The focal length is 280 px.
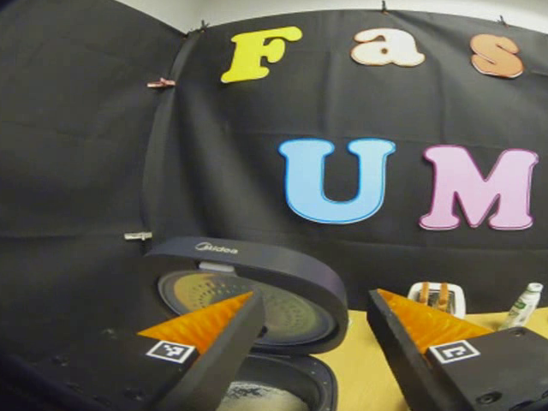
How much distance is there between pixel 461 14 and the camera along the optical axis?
23.55 inches

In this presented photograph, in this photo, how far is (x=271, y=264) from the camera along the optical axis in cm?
22.3

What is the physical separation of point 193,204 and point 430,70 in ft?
3.365

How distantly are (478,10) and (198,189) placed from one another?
140.9 centimetres

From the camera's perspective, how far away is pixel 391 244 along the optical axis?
778mm

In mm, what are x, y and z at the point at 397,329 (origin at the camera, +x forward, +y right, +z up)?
(99, 51, -63)

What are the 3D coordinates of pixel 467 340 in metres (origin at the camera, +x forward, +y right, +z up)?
(0.069, 0.067, -0.059)

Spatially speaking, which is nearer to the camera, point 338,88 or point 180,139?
point 338,88

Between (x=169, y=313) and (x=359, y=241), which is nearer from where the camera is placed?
(x=169, y=313)

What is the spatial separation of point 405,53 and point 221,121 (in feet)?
2.387

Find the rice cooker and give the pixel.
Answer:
(274,406)

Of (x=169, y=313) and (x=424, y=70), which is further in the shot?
(x=424, y=70)

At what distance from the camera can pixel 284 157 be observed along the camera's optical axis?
888 mm

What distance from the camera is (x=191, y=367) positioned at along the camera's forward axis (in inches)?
2.99

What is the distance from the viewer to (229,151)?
0.986 meters

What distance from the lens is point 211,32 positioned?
100.5 cm

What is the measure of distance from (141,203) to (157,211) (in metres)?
0.085

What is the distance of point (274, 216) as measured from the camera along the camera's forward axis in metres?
0.924
